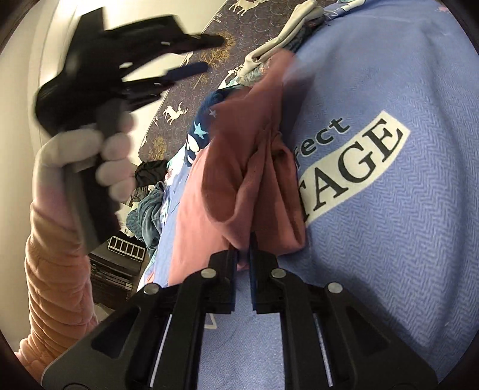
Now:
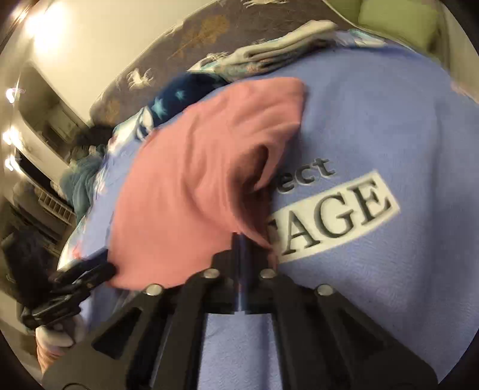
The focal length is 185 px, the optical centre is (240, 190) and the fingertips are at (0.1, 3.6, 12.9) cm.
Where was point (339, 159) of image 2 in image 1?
[350, 114]
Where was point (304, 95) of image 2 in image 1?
[310, 73]
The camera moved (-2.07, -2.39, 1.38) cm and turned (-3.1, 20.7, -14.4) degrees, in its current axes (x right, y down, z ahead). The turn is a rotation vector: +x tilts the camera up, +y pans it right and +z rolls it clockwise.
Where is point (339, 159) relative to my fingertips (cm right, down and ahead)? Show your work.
Match in image 1: (350, 114)
Lens distortion: too large to triangulate
Estimated depth ≈ 11.6 cm
Right of the camera ≈ 7.1 cm
Down from the camera ≈ -2.2 cm
Offset = (right, down, depth) - fingertips = (7.1, -2.2, 11.6) - (0.1, 3.6, 12.9) = (7.0, -5.8, -1.3) cm
Between the fingers? no
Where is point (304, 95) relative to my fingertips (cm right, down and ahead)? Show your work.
Match in image 1: (310, 73)
Lens distortion: too large to triangulate
Estimated depth ≈ 18.0 cm
Right of the camera ≈ 7.3 cm
Down from the camera ≈ -10.7 cm
Offset = (right, down, depth) - fingertips = (7.3, -10.7, 18.0) - (0.1, 3.6, 12.9) = (7.2, -14.3, 5.1) cm
Between the fingers? no
